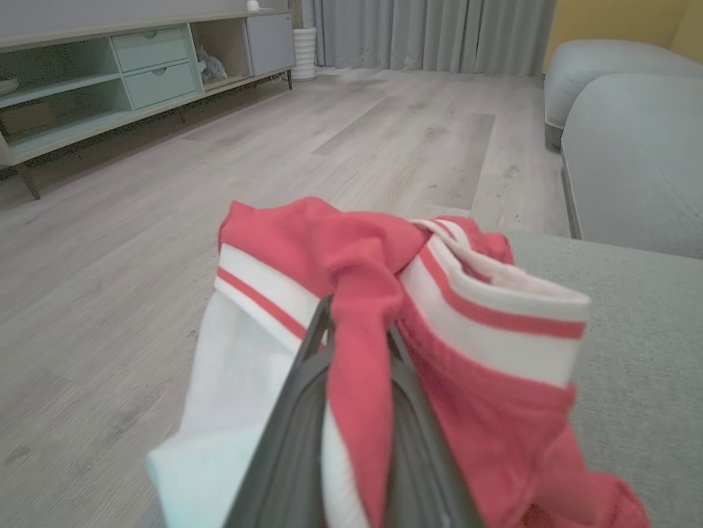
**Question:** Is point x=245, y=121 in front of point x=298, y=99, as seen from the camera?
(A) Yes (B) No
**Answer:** A

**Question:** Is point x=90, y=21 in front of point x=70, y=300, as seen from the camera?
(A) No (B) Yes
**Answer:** A

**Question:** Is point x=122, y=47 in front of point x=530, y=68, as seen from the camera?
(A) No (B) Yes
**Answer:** B

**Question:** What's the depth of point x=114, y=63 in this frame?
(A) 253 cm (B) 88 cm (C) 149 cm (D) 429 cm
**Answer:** C

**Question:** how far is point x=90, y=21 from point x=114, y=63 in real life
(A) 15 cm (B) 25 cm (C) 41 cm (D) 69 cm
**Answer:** C

